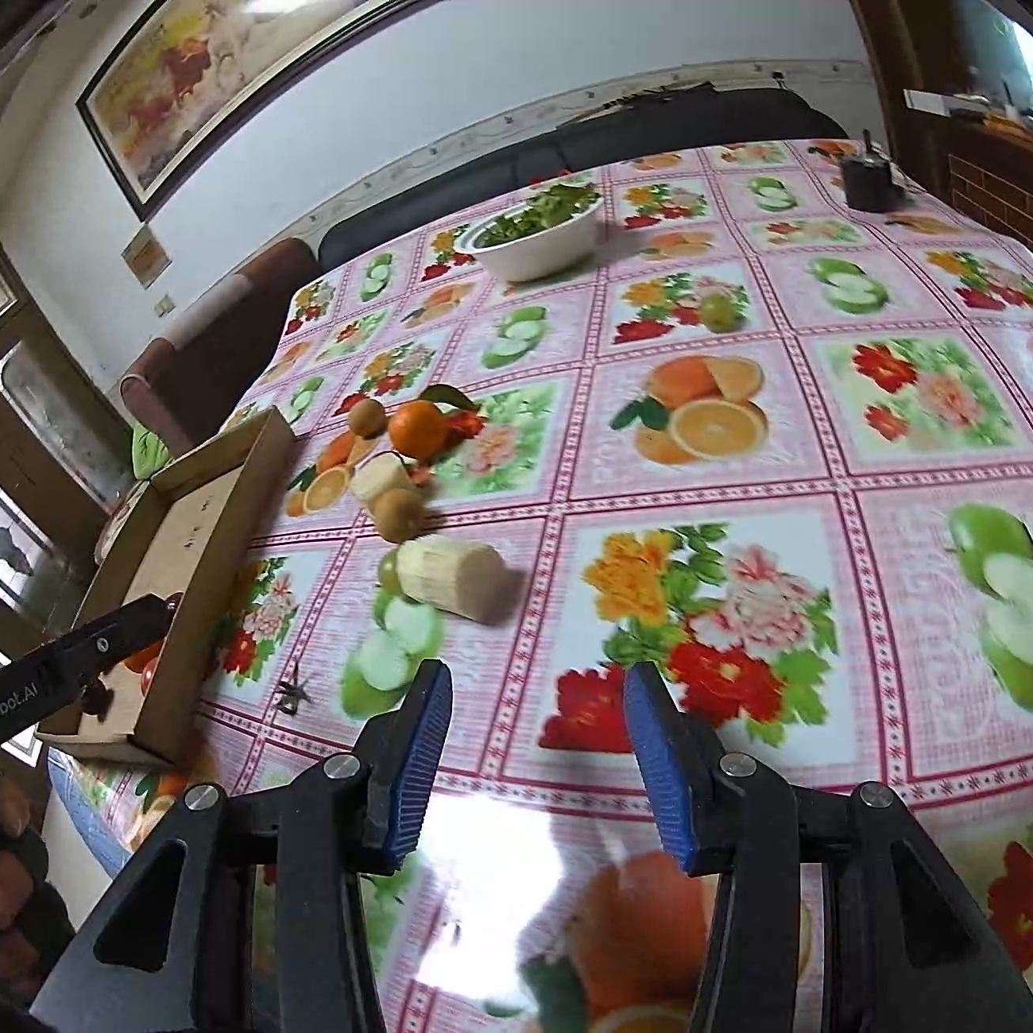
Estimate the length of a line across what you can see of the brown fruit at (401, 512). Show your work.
Real size ≈ 2.6 cm
Endpoints: (374, 522), (423, 506)
Size in the image = √((423 - 374)² + (522 - 506)²) = 52 px
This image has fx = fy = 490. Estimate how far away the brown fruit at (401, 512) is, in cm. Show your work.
Distance = focal length × real size / size in the image = 490 × 2.6 / 52 = 24.5 cm
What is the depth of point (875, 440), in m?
0.172
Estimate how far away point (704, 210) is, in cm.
40.0
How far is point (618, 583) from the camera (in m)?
0.180
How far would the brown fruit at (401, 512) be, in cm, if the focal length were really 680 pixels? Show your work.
Distance = focal length × real size / size in the image = 680 × 2.6 / 52 = 34.0 cm
